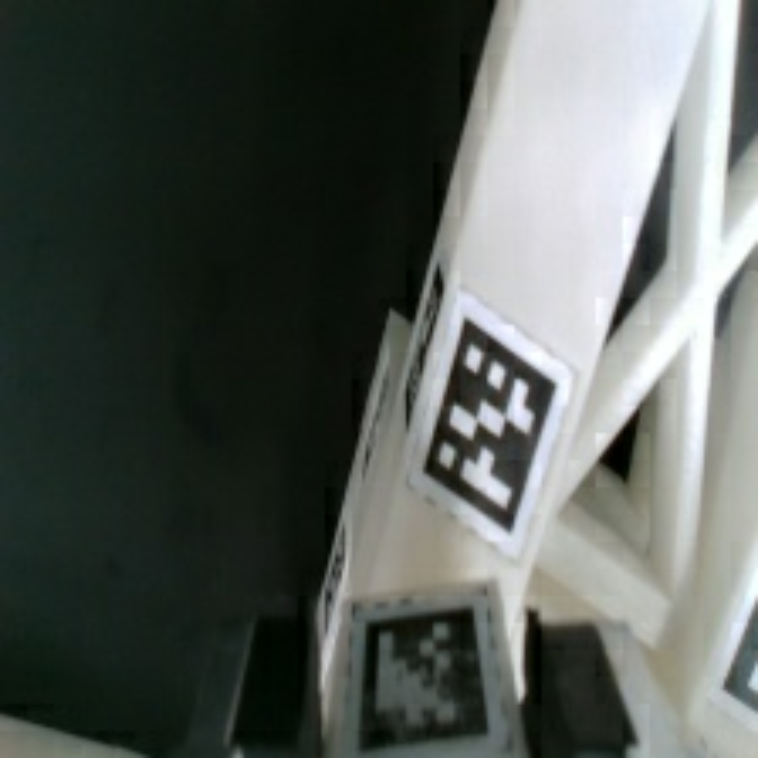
Is the width of the black-and-white square tag at (495, 397) above 0.07 m? Answer: no
From where this photo was taken, how far away is the black-and-white square tag at (495, 397)? No need to be exact. Tell me briefly. Answer: Somewhere near 0.11 m.
